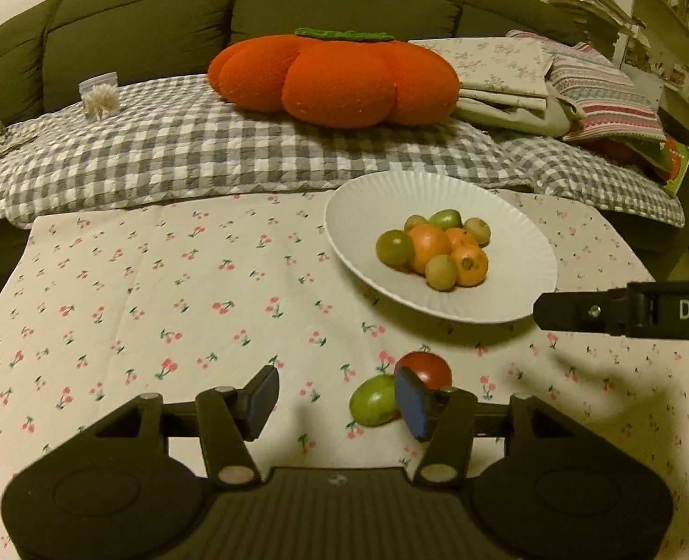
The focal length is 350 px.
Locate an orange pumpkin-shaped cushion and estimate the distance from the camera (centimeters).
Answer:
(337,80), 32.4 centimeters

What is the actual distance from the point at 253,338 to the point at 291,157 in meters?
0.220

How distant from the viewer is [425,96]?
1.186ft

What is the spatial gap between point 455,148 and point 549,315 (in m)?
0.345

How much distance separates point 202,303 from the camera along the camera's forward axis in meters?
0.251

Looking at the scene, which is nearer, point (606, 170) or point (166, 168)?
point (166, 168)

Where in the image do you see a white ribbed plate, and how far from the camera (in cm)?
(517, 246), 30.0 cm

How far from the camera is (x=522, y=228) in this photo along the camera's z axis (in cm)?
30.8

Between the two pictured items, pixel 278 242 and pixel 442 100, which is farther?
pixel 442 100

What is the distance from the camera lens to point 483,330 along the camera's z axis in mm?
254

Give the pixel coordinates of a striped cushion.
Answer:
[605, 98]

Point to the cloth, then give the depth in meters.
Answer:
(134, 297), 0.247 meters

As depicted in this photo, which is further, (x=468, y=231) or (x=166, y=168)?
(x=166, y=168)

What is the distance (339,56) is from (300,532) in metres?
0.414

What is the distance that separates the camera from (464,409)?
0.086m

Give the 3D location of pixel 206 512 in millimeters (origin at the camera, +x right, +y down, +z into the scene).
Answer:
(-24, 41, 47)

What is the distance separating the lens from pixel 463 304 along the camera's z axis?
0.235 meters

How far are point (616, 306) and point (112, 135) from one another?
0.503 m

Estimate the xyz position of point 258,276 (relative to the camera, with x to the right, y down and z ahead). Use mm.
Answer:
(-69, -3, 271)

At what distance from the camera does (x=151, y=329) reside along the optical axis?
0.227 m

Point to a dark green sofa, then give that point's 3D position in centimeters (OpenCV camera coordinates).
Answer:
(157,33), at (-45.0, -61.0, 58.7)

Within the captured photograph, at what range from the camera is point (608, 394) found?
21.0 cm

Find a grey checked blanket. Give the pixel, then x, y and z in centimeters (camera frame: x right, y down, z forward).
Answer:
(203,144), at (-15.9, -15.5, 34.6)
